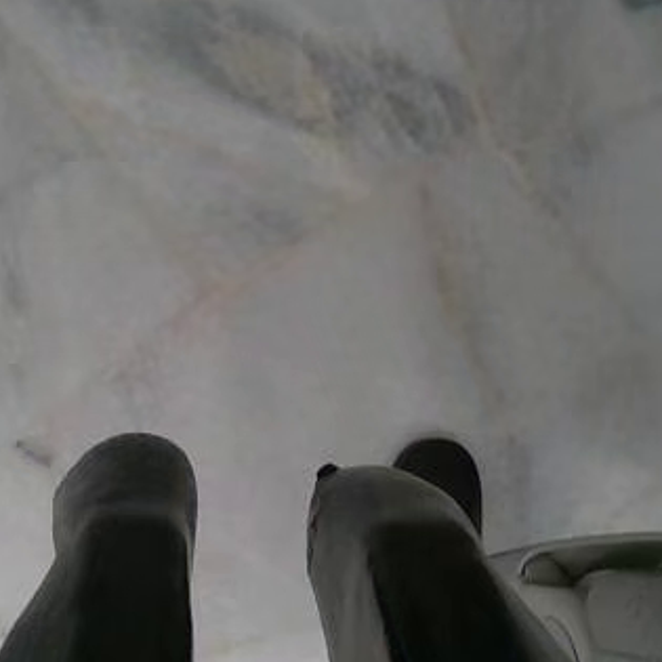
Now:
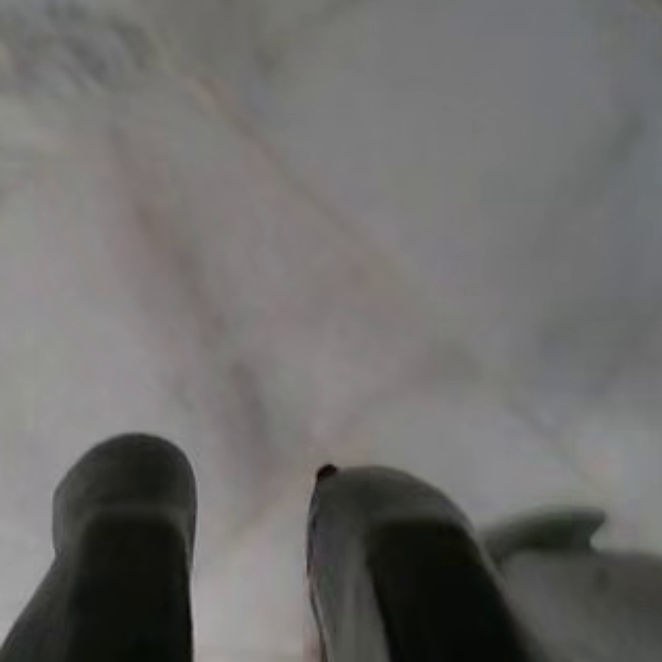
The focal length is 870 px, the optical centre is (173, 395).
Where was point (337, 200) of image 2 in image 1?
[635, 293]
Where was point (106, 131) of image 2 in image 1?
[415, 189]
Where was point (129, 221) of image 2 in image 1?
[425, 281]
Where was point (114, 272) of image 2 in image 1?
[402, 328]
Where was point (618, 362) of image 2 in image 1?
out of view
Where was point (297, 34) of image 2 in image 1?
[619, 123]
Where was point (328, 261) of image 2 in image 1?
[617, 352]
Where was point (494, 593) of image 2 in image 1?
on the gripper
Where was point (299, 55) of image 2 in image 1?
[618, 144]
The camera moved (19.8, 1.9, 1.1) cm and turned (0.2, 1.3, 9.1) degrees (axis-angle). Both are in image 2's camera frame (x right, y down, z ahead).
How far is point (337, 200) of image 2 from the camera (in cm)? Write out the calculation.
Same point in image 1: (635, 293)
Lens distortion: small
Without the rotation = (635, 293) rotated by (-0.2, -1.3, -9.1) degrees = (588, 228)
Disparity in x = 588 − 337 = 251 px
Pixels from centre = 588 − 173 = 415 px
Depth = (focal length × move right − pixels from centre × move ahead) ÷ disparity = (870 × 19.8 − 415 × 1.1) ÷ 251 = (17226 − 456.5) ÷ 251 = 16769.5 ÷ 251 = 66.8 cm
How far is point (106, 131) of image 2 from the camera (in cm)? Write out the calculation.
Same point in image 1: (415, 189)
Lens distortion: small
Without the rotation = (415, 189) rotated by (-0.2, -1.3, -9.1) degrees = (359, 159)
Disparity in x = 359 − 106 = 253 px
Pixels from centre = 359 − 173 = 186 px
Depth = (focal length × move right − pixels from centre × move ahead) ÷ disparity = (870 × 19.8 − 186 × 1.1) ÷ 253 = (17226 − 204.6) ÷ 253 = 17021.4 ÷ 253 = 67.3 cm
